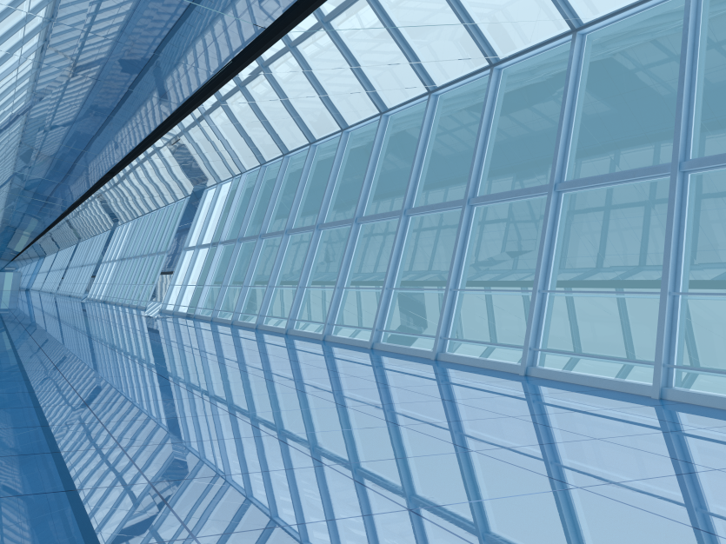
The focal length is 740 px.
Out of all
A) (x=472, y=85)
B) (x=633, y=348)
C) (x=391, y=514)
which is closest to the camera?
(x=391, y=514)

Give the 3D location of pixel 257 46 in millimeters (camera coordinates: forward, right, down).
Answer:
(8419, -1254, -2592)

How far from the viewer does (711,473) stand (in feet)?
15.5

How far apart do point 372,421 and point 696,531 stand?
2.90 metres

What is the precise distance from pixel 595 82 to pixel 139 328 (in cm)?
4090

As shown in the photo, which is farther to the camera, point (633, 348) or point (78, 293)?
point (78, 293)

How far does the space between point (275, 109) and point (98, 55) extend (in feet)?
12.7

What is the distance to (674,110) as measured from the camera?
5229 centimetres

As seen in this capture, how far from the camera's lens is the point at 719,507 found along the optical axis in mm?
4053

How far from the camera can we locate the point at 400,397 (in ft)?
24.7

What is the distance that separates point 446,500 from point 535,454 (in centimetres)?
126

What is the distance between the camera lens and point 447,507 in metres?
3.99

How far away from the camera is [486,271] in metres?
42.7

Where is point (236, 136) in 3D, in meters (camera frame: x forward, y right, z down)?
(15.06, -2.60, -2.70)

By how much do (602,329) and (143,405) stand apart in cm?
4457

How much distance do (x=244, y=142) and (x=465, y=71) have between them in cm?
630

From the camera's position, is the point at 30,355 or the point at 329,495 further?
the point at 30,355

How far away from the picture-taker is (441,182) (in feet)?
136

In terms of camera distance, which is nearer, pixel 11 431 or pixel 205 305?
pixel 11 431

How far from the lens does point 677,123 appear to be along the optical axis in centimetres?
805

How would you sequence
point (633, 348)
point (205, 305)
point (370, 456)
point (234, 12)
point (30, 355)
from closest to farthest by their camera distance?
point (370, 456) → point (234, 12) → point (30, 355) → point (205, 305) → point (633, 348)

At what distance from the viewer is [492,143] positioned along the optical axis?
1769 inches

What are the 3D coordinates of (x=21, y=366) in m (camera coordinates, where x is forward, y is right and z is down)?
(9.86, -4.25, 1.11)
